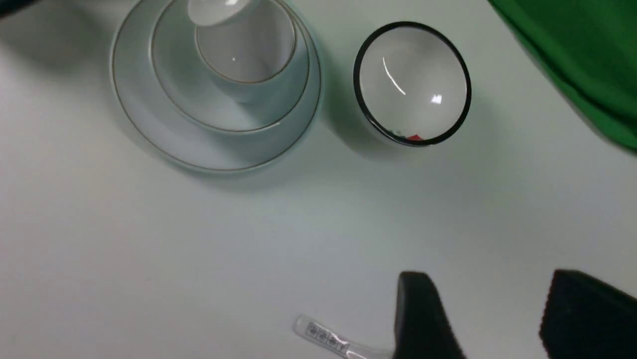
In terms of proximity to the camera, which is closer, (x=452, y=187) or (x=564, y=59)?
(x=452, y=187)

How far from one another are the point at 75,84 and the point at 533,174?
451 millimetres

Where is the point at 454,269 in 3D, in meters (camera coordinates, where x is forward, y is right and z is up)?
(0.447, 0.125, -0.080)

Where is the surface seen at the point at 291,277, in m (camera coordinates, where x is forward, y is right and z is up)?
(0.402, -0.032, -0.080)

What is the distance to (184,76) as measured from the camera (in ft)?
1.267

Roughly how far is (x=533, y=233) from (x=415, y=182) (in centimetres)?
14.2

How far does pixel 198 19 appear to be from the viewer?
31.7 centimetres

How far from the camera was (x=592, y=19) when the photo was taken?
1.465ft

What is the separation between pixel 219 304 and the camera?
0.382 metres

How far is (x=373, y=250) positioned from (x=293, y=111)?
0.488 feet

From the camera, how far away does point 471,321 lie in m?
0.443

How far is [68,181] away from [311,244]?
0.207 meters

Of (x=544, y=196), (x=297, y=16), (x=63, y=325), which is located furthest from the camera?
(x=544, y=196)

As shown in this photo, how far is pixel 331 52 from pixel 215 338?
285 mm

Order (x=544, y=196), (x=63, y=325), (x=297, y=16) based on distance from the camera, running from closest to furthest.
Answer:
(x=63, y=325) → (x=297, y=16) → (x=544, y=196)

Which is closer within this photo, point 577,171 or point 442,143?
point 442,143

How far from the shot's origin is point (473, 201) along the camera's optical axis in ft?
1.523

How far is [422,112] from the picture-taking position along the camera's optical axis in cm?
42.6

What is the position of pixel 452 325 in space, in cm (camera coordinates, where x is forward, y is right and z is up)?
(43.7, 12.1, -13.3)

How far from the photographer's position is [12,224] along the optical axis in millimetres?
349

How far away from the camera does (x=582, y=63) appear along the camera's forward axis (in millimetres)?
493

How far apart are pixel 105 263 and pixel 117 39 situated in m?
0.184

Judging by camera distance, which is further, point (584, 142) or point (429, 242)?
point (584, 142)
